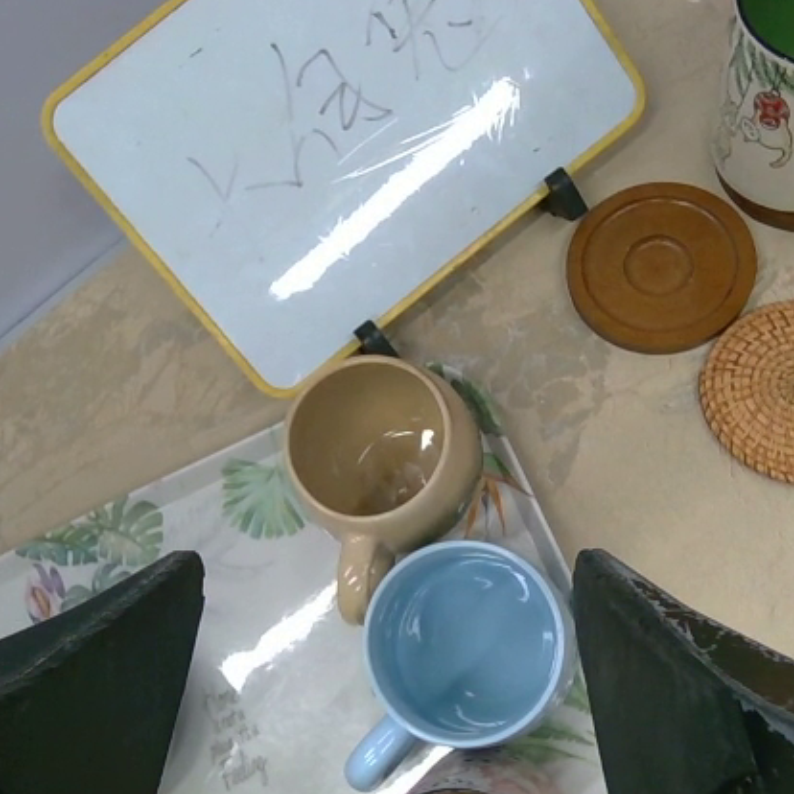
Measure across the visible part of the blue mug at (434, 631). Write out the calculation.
Real span ≈ 8.8 cm
Edges: (408, 557), (475, 747)
Span in the image = √((475 − 408)² + (747 − 557)²) = 201 px
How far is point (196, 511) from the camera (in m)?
0.47
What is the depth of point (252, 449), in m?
0.46
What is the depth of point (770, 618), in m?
0.39
